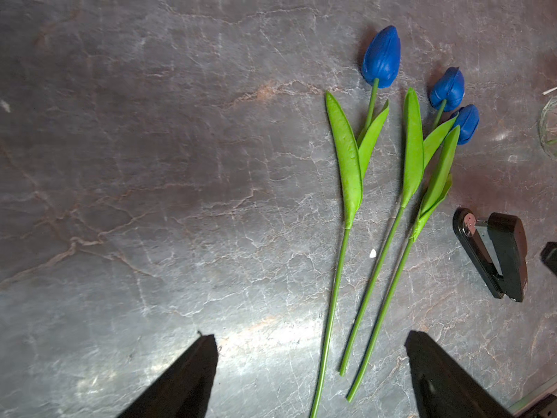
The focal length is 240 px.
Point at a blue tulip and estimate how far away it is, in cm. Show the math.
Position in the image: (382, 56)
Opposite edges: (365, 52), (399, 60)
Apparent span = sqrt((399 - 365)^2 + (60 - 52)^2) = 35 px
True span: about 3.1 cm
Depth = focal length * true span / apparent span = 240 * 3.1 / 35 = 21.3 cm
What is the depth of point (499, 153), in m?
0.357
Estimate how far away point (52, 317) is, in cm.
13.0
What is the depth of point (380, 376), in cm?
24.4
